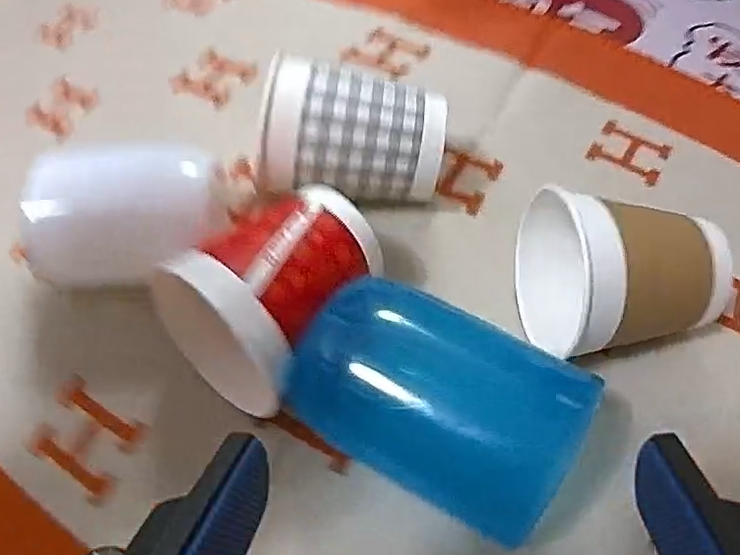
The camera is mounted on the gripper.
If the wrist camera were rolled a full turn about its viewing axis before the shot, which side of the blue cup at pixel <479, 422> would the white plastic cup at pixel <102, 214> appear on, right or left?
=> left
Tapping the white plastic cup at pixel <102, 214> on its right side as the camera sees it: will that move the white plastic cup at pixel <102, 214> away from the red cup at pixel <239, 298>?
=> yes
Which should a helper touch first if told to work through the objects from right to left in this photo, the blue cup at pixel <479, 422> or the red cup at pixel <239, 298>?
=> the blue cup
